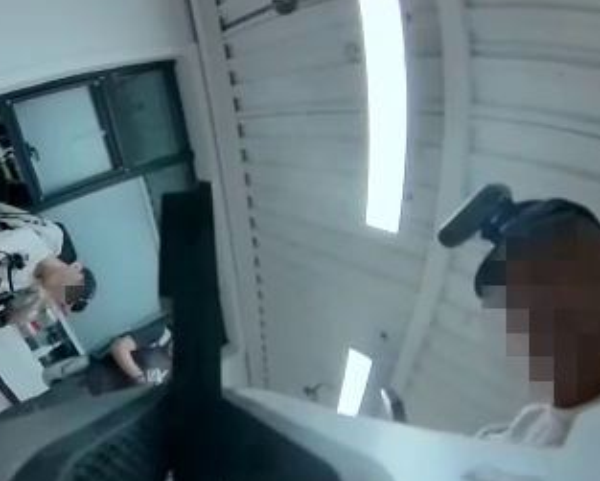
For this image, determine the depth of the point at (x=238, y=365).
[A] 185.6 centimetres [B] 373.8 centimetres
B
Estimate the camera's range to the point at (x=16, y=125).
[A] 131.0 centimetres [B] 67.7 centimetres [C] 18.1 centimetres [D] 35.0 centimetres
A
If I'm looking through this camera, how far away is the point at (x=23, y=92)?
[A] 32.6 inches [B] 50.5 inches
B
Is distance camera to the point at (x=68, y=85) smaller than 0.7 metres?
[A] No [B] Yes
A
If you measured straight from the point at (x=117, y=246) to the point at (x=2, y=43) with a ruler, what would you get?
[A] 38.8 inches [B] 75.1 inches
B
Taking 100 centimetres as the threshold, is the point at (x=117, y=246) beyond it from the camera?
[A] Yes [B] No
A
